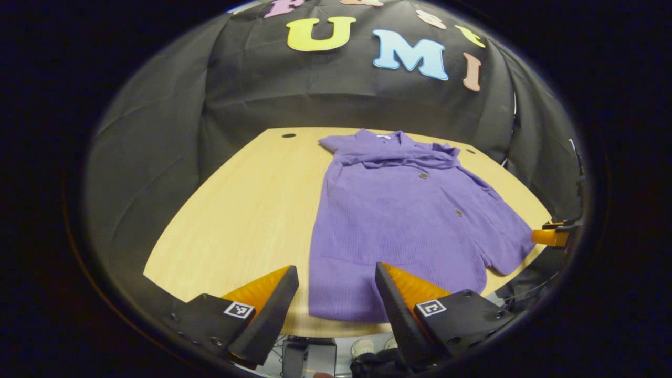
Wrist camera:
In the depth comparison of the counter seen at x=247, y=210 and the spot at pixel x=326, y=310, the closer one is the spot at pixel x=326, y=310.
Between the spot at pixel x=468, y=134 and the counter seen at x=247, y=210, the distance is 113.9 cm.
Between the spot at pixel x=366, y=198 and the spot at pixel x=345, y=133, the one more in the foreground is the spot at pixel x=366, y=198.
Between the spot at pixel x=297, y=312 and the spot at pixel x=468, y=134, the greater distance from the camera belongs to the spot at pixel x=468, y=134.
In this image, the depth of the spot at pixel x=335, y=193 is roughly 31.0 cm.
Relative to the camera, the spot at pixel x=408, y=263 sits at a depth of 19.0 cm.
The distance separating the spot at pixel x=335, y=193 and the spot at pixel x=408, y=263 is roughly 18.7 cm.
